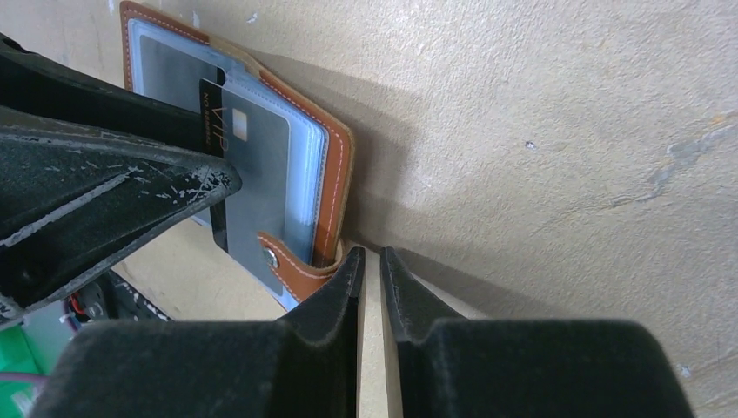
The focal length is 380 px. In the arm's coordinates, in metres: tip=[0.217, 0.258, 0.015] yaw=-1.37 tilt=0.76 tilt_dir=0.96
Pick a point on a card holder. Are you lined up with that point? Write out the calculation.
Card holder: at (300, 276)
Where the gripper would land if it went straight down: (381, 247)
Error right in the image ≈ -0.016 m
Error up in the image ≈ -0.004 m
Image right, in the arm's axes = (cos(yaw), sin(yaw)) = (cos(-1.37), sin(-1.37)) = (0.199, -0.980)
Image up, in the arm's axes = (-sin(yaw), cos(yaw)) = (0.980, 0.199)
Move = error right * image right + error up * image up = -0.016 * (0.199, -0.980) + (-0.004) * (0.980, 0.199) = (-0.007, 0.015) m
Goal = tip + move = (0.217, 0.258) + (-0.007, 0.015) = (0.210, 0.273) m
Distance to move = sqrt((-0.007)^2 + 0.015^2) = 0.017 m
Lined up (within 0.02 m)? 0.017 < 0.02, so yes
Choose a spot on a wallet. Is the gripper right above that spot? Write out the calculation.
Wallet: at (275, 135)
Where the gripper would land if it went straight down: (381, 247)
Error right in the image ≈ -0.032 m
Error up in the image ≈ 0.045 m
Image right, in the arm's axes = (cos(yaw), sin(yaw)) = (cos(-1.37), sin(-1.37)) = (0.199, -0.980)
Image up, in the arm's axes = (-sin(yaw), cos(yaw)) = (0.980, 0.199)
Move = error right * image right + error up * image up = -0.032 * (0.199, -0.980) + 0.045 * (0.980, 0.199) = (0.038, 0.040) m
Goal = tip + move = (0.217, 0.258) + (0.038, 0.040) = (0.255, 0.298) m
Distance to move = sqrt(0.038^2 + 0.040^2) = 0.055 m
Lined up (within 0.02 m)? 0.055 >= 0.02, so no
